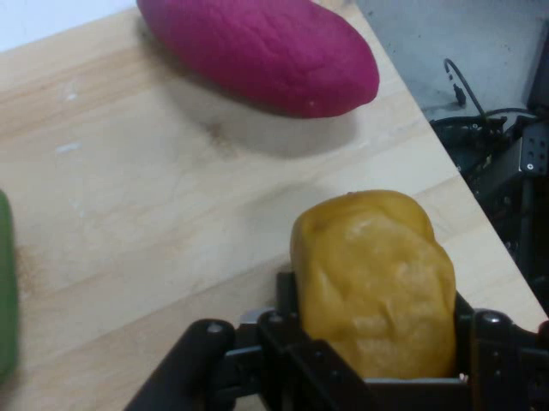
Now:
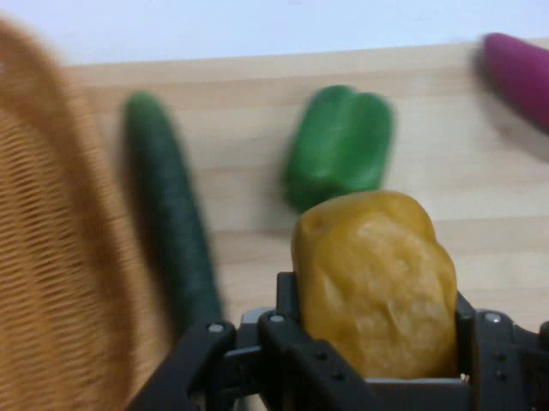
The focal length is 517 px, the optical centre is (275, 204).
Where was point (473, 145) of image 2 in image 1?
[176, 166]
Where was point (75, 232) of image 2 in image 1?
out of view
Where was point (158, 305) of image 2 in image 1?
out of view
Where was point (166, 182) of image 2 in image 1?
out of view
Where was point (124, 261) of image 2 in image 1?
out of view
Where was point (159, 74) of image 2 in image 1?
out of view
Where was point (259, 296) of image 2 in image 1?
out of view
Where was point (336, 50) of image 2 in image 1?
out of view
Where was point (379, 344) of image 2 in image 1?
moved
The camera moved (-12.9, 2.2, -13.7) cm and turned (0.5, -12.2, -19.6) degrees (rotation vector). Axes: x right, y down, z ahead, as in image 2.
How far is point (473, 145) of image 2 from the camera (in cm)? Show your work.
In image 1: (176, 166)
Lens distortion: small
Without the rotation = (176, 166) rotated by (-0.5, 12.2, 19.6) degrees = (303, 159)
Shift in x = 303 − 473 = -170 px
Pixels from centre = 303 − 275 = 28 px
Depth = (focal length × move right − pixels from centre × move ahead) / shift = (517 × (-12.9) − 28 × (-13.7)) / (-170) = (-6669.3 − (-383.6)) / (-170) = -6285.7 / (-170) = 37.0 cm
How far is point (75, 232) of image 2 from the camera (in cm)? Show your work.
In image 1: out of view, so can't triangulate
Depth by eye ≈ 32.5 cm
